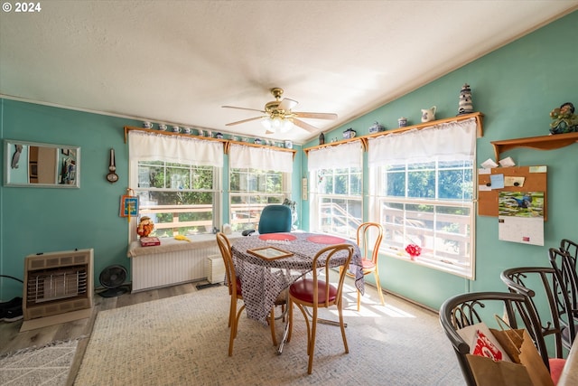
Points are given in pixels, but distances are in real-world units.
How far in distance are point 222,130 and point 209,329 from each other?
110 inches

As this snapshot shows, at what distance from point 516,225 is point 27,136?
493 cm

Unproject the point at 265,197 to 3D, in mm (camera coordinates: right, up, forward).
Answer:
(-436, -82, 4410)

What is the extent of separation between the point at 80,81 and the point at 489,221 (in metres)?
4.12

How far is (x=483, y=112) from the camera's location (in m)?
2.29

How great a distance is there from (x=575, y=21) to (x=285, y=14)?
2157 millimetres

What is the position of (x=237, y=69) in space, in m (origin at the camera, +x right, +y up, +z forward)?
(-0.47, 1.15, 2.25)

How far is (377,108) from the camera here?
10.8ft

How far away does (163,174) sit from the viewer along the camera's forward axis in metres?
3.47

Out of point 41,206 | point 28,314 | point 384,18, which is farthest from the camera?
point 41,206

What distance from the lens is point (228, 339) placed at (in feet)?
6.88

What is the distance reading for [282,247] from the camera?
87.0 inches

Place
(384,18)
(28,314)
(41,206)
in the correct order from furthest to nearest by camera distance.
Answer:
(41,206) > (28,314) > (384,18)

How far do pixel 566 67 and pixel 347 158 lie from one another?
88.4 inches

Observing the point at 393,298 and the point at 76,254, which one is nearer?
the point at 76,254

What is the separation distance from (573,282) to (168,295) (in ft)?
12.0

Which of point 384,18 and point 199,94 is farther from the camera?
point 199,94

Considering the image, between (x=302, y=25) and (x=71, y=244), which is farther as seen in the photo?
(x=71, y=244)

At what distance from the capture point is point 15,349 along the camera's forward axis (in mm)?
1930

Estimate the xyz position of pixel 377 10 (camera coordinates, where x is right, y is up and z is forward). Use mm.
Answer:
(622, 1276, 1695)

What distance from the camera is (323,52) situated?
82.7 inches

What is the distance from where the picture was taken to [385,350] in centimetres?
199

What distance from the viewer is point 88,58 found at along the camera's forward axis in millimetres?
2018
